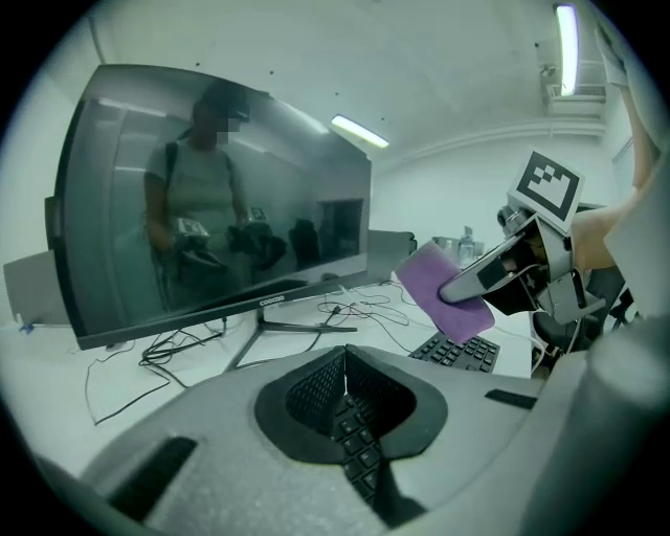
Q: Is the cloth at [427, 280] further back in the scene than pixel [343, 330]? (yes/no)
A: No
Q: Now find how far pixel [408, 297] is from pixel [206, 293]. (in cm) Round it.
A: Straight line: 59 centimetres.
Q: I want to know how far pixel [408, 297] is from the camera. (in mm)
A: That's 566 millimetres.
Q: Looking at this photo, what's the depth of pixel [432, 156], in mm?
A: I'd say 2516 millimetres.
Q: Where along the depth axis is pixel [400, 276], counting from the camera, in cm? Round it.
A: Close to 20 centimetres.
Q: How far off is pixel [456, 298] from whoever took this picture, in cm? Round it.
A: Approximately 15 centimetres.
